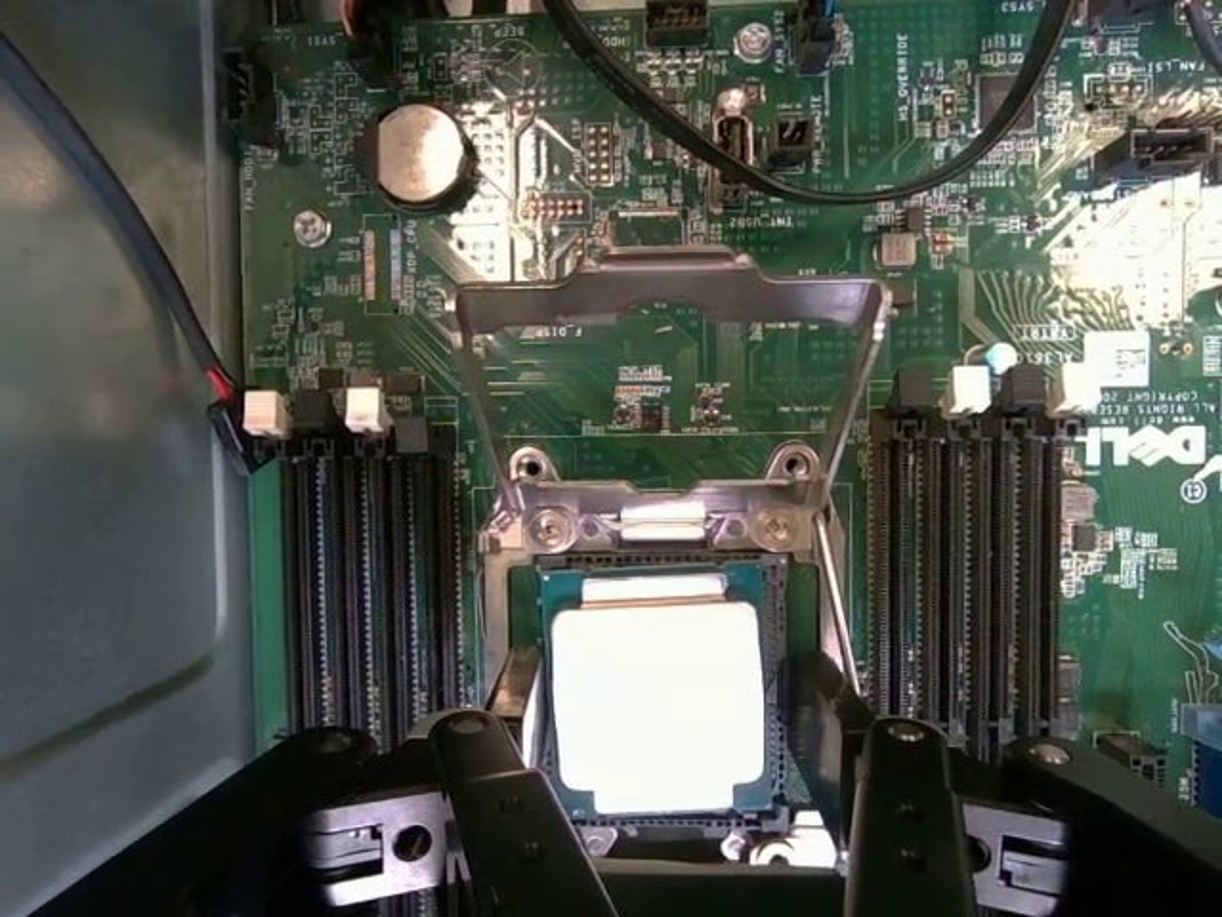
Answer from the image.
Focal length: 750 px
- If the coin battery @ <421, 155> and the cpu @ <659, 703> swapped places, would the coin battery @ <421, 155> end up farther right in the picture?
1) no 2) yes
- 2)
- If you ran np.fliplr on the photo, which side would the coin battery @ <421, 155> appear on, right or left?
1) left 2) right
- 2)
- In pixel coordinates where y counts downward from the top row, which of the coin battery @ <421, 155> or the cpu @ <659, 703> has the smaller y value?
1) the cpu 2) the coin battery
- 2)
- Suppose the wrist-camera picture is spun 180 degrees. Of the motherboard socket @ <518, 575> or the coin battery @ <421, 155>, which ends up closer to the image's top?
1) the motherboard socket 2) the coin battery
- 1)
